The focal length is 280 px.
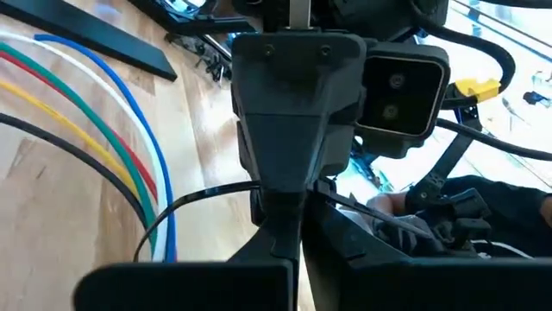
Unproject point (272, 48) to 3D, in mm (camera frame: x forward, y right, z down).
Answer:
(123, -3, -48)

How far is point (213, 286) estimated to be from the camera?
0.035 meters

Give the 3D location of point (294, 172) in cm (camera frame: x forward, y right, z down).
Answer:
(9.3, 0.5, 0.5)

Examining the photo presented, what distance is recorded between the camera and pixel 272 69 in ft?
0.395

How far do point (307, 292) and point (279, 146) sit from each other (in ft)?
0.703

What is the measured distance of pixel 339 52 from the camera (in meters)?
0.123

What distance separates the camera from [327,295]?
7.0cm

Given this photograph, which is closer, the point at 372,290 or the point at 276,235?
the point at 372,290

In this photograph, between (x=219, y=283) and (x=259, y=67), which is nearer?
(x=219, y=283)

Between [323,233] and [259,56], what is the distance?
8.3 centimetres

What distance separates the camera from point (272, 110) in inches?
4.27

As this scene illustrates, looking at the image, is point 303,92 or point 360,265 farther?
point 303,92

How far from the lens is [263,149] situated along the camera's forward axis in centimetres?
9.9

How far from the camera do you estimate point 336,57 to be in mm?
123

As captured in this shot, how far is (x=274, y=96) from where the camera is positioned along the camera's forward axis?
0.113 meters
